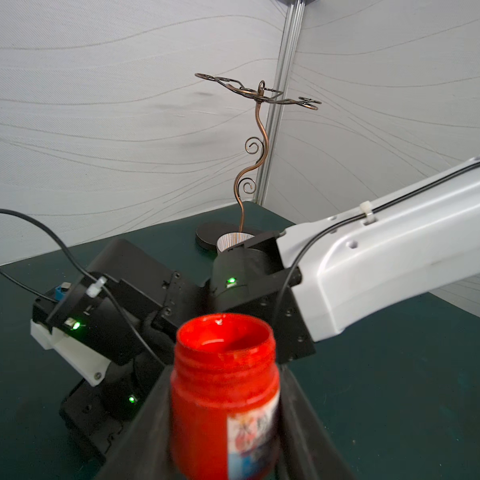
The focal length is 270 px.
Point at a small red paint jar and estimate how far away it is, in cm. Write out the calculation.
Location: (224, 445)
Edges: (171, 396), (278, 396)
Apparent size = 278 − 171 = 107 px
True size ≈ 2.9 cm
Depth = focal length × true size / apparent size = 270 × 2.9 / 107 = 7.3 cm
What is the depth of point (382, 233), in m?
0.159
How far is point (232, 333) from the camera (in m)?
0.089
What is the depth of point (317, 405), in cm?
35.0
